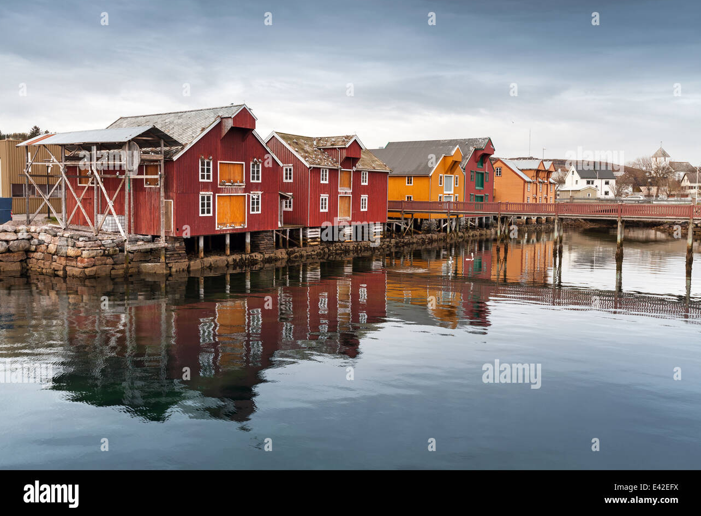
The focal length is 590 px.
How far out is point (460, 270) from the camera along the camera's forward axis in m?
39.2

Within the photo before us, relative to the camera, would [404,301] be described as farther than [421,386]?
Yes

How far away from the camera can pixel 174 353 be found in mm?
17082

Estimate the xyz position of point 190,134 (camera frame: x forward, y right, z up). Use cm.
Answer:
(3331, -902, 697)

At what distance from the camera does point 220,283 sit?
30223mm

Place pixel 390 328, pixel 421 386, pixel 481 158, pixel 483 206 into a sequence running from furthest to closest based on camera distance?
pixel 481 158 > pixel 483 206 > pixel 390 328 > pixel 421 386

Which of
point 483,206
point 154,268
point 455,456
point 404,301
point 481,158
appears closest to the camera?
point 455,456

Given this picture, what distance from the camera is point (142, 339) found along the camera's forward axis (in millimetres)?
18489

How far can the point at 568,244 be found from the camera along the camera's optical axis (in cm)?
6080

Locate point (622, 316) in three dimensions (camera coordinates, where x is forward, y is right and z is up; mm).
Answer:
(23636, 10846, -2329)

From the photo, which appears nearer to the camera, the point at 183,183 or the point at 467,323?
the point at 467,323

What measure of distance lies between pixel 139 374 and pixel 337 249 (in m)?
31.1

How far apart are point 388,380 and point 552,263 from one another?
32010 mm

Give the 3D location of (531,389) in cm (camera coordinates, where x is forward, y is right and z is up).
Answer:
(1467, 447, -326)

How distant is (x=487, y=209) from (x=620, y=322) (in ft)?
101

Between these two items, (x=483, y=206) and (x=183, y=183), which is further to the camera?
(x=483, y=206)

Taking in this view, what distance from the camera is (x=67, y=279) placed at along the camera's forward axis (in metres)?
29.8

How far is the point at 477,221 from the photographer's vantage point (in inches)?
2859

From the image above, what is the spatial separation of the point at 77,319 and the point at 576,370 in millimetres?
16728

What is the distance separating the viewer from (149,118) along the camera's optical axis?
3797 centimetres

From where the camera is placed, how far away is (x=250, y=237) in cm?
3916

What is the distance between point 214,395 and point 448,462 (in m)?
5.79

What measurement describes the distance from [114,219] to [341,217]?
62.8ft
